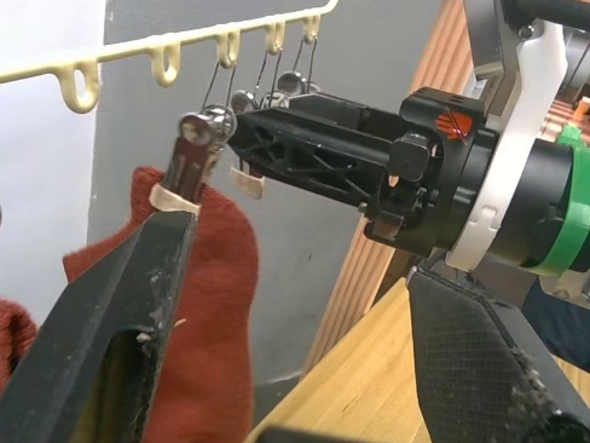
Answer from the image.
Camera distance of point x=473, y=149 in m? Tell me briefly.
Looks like 0.153m.
Estimate depth: point x=86, y=335. Use m. Tell me briefly.
Depth: 0.060m.
Give me the depth of point x=512, y=322. Use m. Tell me briefly.
Its depth is about 0.077m.
How far is point x=409, y=189 to point x=462, y=407 in m? Tell me briefly.
It comes to 0.088m.
between point x=409, y=189 and point x=462, y=407 which is further from camera
Tell me briefly.
Point x=409, y=189 is the farther one.
What's the distance to point x=469, y=259 from the camera position in m? Tell me briefly.
Around 0.163m.
How far would I have to move to get from point x=469, y=259 to point x=473, y=149 in a straight line in m? Tell me briefly.
Best guess: 0.037m.
distance from point x=512, y=322 to point x=86, y=335 in m? Tell me briefly.
The distance is about 0.064m.
